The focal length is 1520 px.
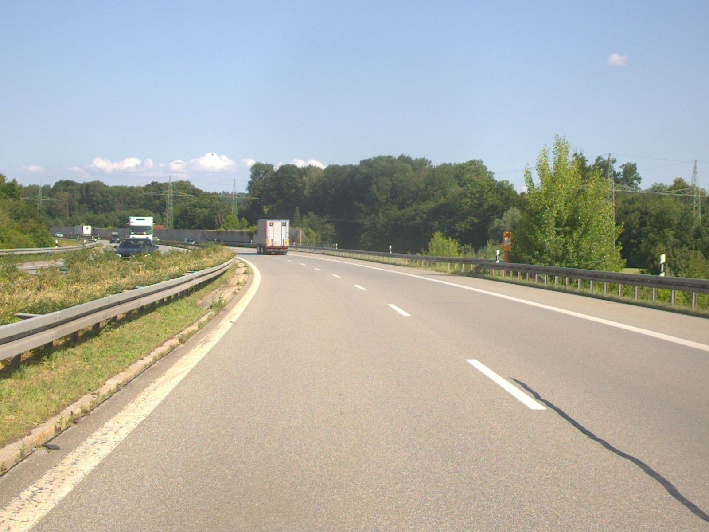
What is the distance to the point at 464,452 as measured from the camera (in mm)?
11071

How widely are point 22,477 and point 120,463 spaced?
29.1 inches

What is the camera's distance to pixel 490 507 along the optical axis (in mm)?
8765

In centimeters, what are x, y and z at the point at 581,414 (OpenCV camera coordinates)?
(202, 132, 1354)

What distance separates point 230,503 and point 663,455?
3.59m

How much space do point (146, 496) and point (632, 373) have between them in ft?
31.2

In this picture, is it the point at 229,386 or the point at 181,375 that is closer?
the point at 229,386

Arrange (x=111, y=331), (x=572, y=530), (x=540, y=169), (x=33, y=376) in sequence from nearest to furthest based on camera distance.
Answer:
(x=572, y=530) → (x=33, y=376) → (x=111, y=331) → (x=540, y=169)

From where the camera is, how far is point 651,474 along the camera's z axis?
1005 centimetres

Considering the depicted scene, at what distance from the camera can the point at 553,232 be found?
66.8 meters

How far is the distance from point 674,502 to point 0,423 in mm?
5094

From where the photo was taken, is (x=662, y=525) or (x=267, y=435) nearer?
(x=662, y=525)

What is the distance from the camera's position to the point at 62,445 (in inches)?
445

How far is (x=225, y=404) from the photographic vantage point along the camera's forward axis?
1438cm

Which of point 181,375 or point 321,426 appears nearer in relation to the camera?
point 321,426

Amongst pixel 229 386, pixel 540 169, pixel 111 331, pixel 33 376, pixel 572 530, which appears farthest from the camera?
pixel 540 169

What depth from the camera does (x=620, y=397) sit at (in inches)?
589

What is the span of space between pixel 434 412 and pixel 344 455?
298 centimetres

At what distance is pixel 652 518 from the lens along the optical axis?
837 cm

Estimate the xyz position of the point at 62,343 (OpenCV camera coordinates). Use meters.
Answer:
(-3.38, 0.89, 17.60)

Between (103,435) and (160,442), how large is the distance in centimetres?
60

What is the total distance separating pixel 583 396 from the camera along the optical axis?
596 inches

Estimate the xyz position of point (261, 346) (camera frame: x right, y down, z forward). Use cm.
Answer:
(-135, 116, 2206)
